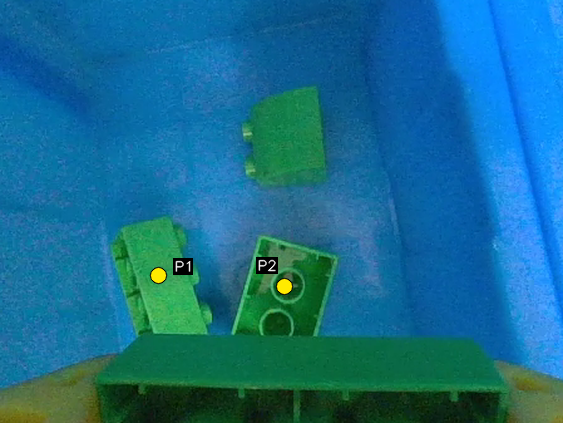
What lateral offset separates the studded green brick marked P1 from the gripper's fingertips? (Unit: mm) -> left by 51
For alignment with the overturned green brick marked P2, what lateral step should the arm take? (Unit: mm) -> left by 7
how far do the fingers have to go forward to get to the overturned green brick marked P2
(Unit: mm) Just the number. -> 91
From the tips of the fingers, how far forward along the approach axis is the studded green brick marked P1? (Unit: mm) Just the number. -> 78
